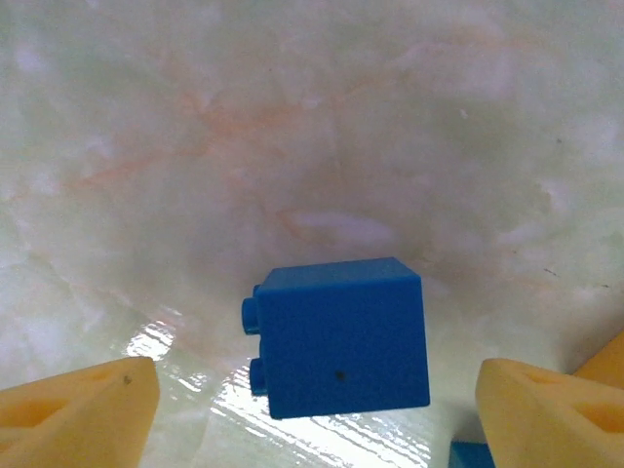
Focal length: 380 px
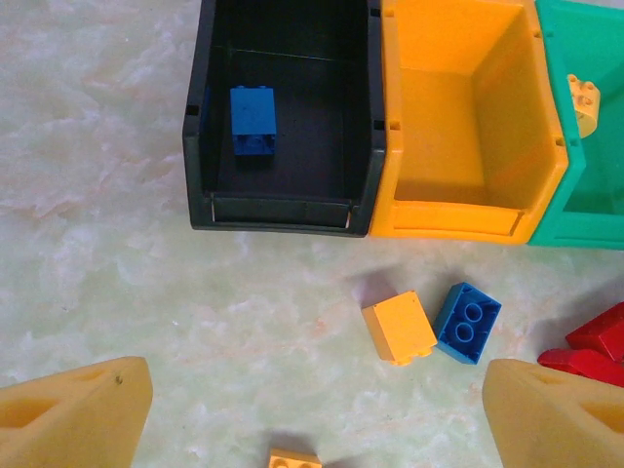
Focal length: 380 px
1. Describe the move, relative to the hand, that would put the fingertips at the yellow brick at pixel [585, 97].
right: 218 millimetres, up: 18 millimetres, forward: 261 millimetres
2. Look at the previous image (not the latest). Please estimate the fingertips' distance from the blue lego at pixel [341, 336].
roughly 11 millimetres
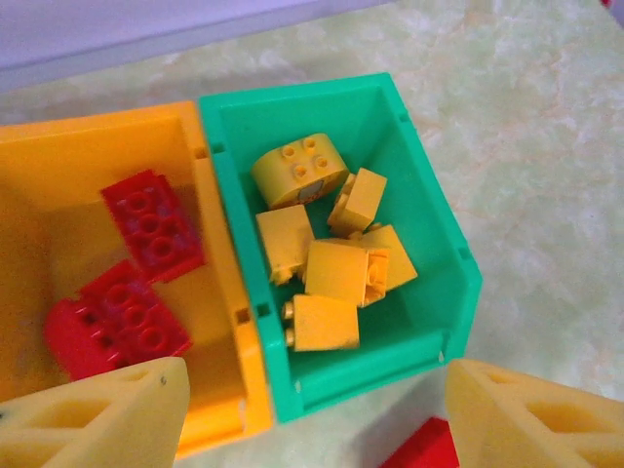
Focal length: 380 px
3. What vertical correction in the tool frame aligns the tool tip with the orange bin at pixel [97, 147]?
up: 12 millimetres
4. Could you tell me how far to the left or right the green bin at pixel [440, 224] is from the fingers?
right: 68 millimetres
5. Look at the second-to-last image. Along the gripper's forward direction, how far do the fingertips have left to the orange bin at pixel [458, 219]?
roughly 171 millimetres
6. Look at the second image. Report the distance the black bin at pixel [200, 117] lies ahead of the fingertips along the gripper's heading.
roughly 156 millimetres
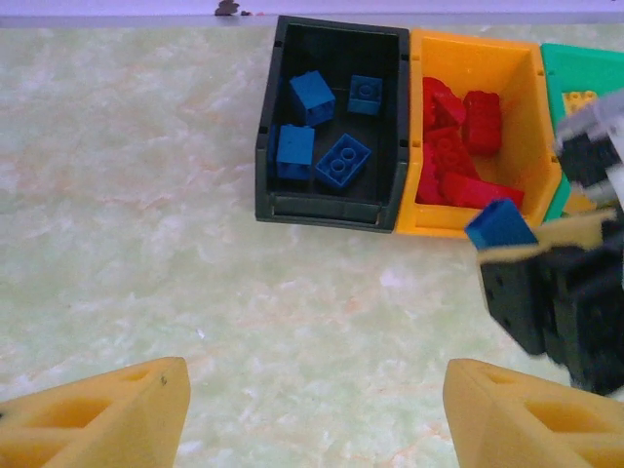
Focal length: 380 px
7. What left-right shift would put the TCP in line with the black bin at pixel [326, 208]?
right: 6 millimetres
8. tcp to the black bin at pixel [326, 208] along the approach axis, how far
roughly 227 millimetres
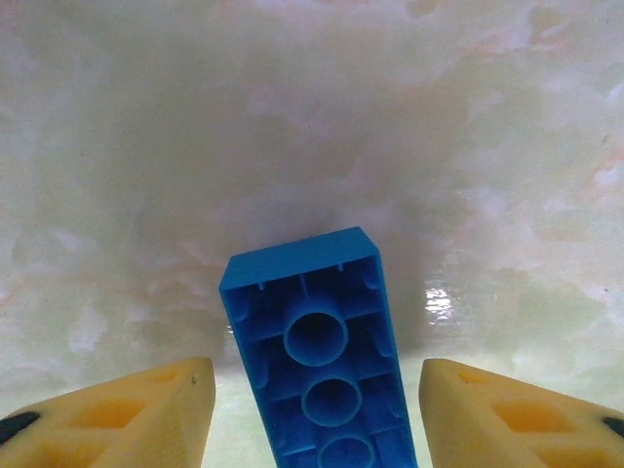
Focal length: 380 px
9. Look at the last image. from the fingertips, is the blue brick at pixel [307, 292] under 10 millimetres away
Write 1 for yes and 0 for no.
0
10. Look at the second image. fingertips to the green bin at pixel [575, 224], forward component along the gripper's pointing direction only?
roughly 179 millimetres
